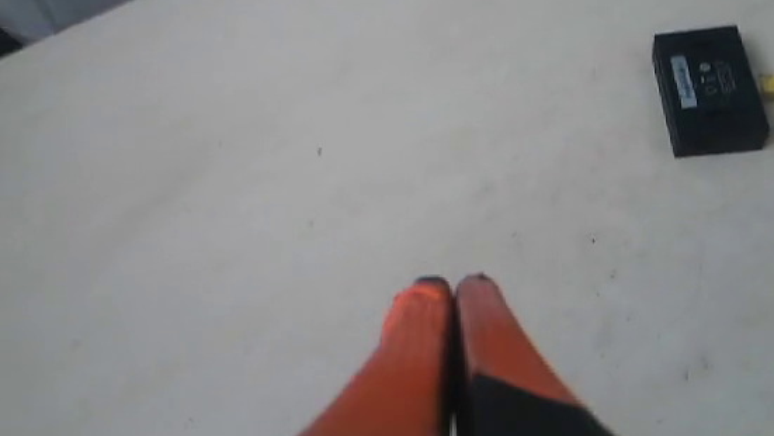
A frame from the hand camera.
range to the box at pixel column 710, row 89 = 43 cm
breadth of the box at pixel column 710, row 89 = 6 cm
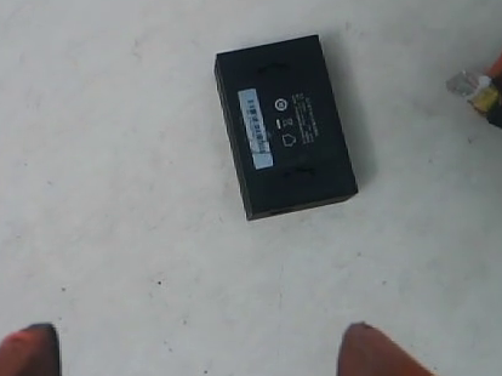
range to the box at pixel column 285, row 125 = 29 cm
